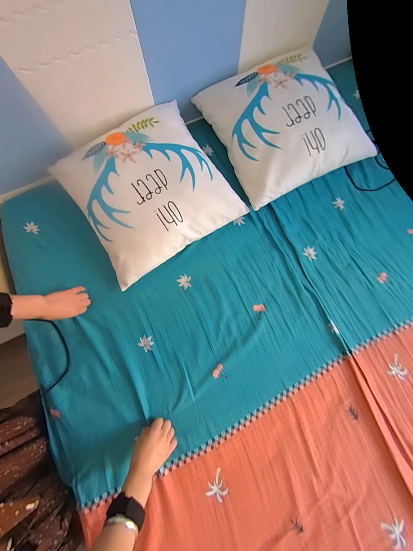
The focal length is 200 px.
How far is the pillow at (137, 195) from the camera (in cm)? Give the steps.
Endpoints: (91, 228), (207, 155)
Real span ≈ 37.7 cm
Span in the image = √((207 − 91)² + (228 − 155)²) = 137 px
Depth = focal length × real span ÷ span in the image = 200 × 37.7 ÷ 137 = 55.0 cm
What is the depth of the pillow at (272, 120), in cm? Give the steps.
Endpoints: (253, 68), (315, 178)
Real span ≈ 36.8 cm
Span in the image = √((315 − 253)² + (178 − 68)²) = 126 px
Depth = focal length × real span ÷ span in the image = 200 × 36.8 ÷ 126 = 58.4 cm
